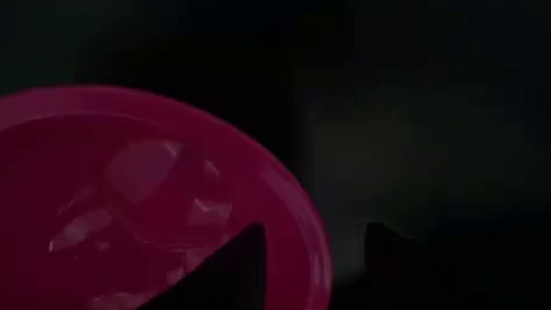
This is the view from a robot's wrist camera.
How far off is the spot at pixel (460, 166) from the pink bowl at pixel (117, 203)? They're about 13.4 cm apart.
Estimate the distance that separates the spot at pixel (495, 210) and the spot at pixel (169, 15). About 14.7 cm.
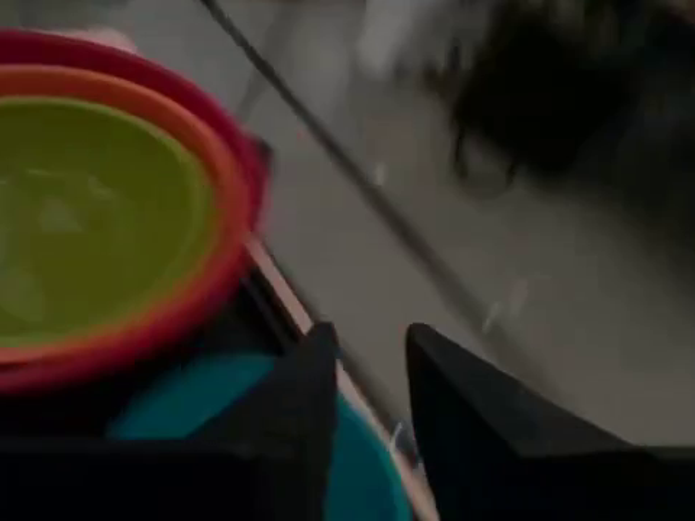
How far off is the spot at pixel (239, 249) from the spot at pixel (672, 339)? They're about 183.7 cm apart.
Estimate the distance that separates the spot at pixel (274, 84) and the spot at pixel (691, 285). About 181.3 cm.
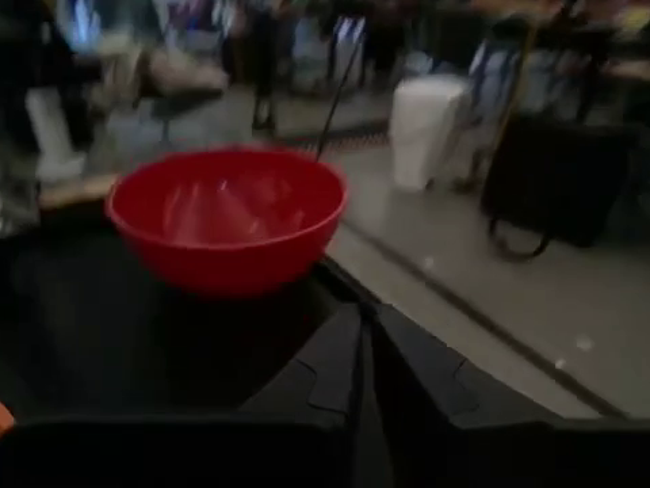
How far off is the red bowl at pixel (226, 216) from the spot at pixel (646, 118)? They're about 238.8 cm apart.
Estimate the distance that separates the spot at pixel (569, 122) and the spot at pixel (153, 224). About 198.2 cm.
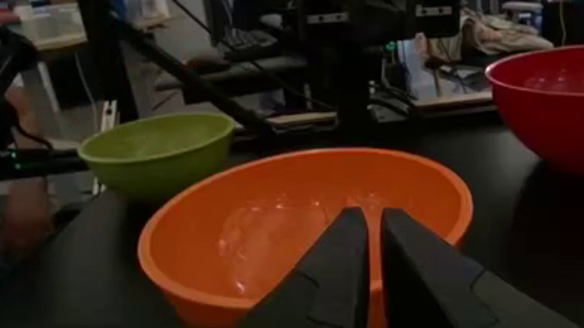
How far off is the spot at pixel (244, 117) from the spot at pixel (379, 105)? They're about 22.2 cm apart.
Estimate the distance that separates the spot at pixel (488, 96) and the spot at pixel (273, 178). About 50.6 cm.
